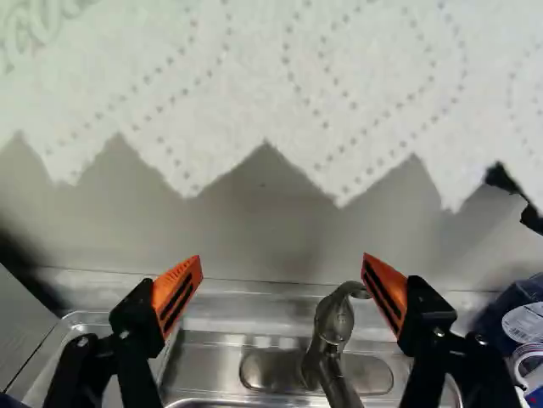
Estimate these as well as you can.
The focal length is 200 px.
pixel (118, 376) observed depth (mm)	86
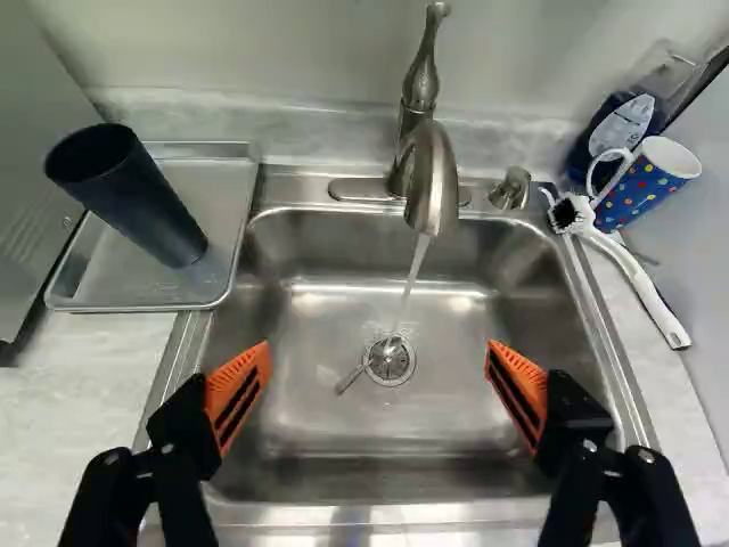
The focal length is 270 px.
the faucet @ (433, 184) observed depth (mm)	238
